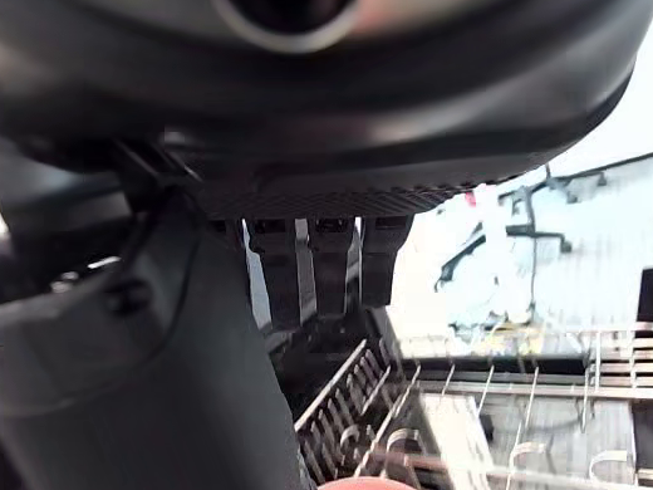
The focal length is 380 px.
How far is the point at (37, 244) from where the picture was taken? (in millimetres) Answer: Looks like 56 millimetres.
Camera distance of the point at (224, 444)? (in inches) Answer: Roughly 2.5 inches.
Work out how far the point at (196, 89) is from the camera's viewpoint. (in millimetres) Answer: Close to 49 millimetres.
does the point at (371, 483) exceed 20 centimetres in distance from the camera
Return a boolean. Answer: True
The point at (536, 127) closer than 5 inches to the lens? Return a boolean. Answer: True
